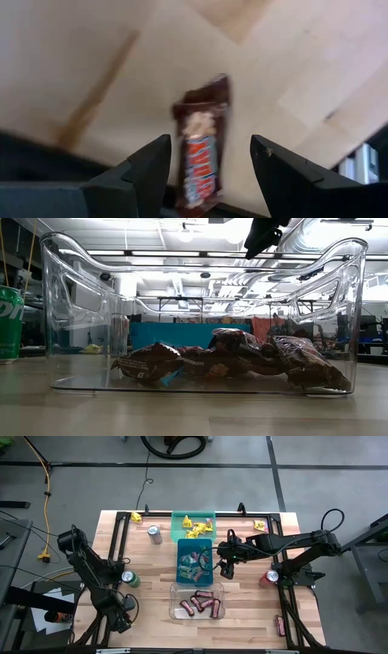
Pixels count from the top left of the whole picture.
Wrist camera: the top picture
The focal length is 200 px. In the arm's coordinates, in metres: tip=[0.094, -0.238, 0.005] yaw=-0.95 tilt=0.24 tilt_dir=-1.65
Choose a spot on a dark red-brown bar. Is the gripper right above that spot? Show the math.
Dark red-brown bar: pixel (200, 151)
Spot straight below the gripper: (210, 138)
Error right in the image: about -0.007 m
Error up in the image: about -0.006 m
Image right, in the arm's axes = (cos(yaw), sin(yaw)) = (cos(-0.95), sin(-0.95)) = (0.582, -0.813)
Image up, in the arm's axes = (-sin(yaw), cos(yaw)) = (0.813, 0.582)
Move = error right * image right + error up * image up = -0.007 * (0.582, -0.813) + (-0.006) * (0.813, 0.582) = (-0.009, 0.002) m
Target = tip + move = (0.094, -0.238) + (-0.009, 0.002) = (0.085, -0.236) m
Length of the move = sqrt((-0.009)^2 + 0.002^2) = 0.009 m
Lined up (within 0.02 m)? 0.009 < 0.02, so yes
